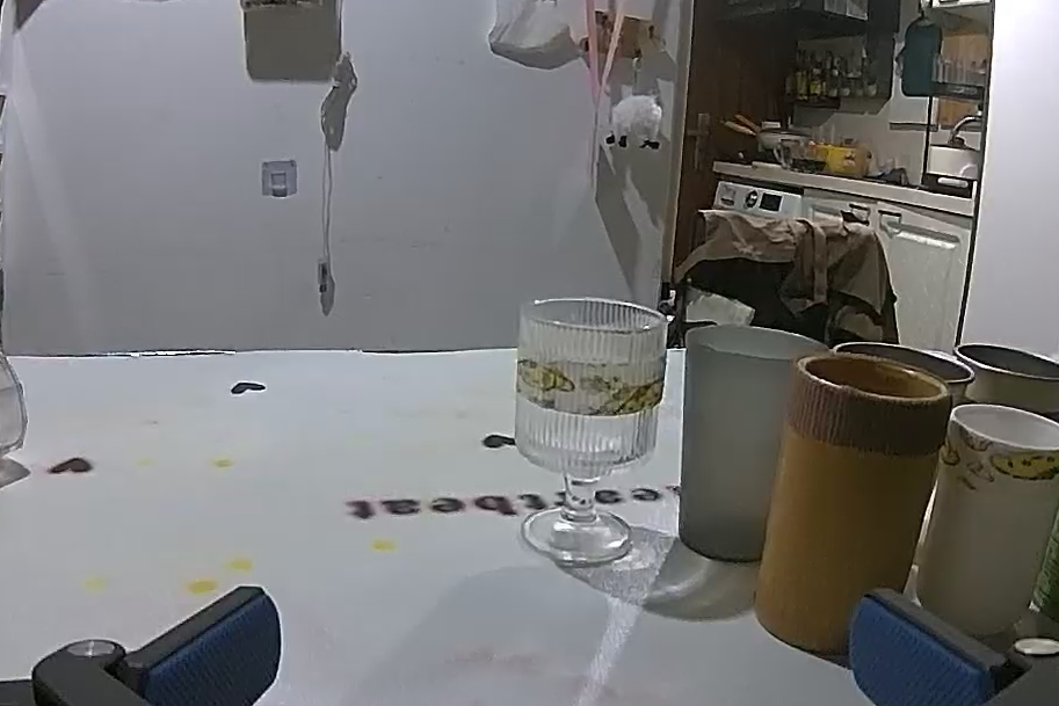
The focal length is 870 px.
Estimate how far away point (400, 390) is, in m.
0.689
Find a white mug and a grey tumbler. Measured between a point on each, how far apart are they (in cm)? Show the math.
White mug: at (1002, 456), depth ≈ 33.7 cm
Grey tumbler: at (738, 371), depth ≈ 41.4 cm
Offset in the image plane ≈ 11.0 cm
Depth offset = 41.4 - 33.7 = 7.7 cm
Total distance = sqrt(offset in the image plane^2 + depth offset^2) = sqrt(11.0^2 + 7.7^2) = 13.4 cm
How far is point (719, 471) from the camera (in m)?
0.433
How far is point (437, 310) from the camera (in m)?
1.408
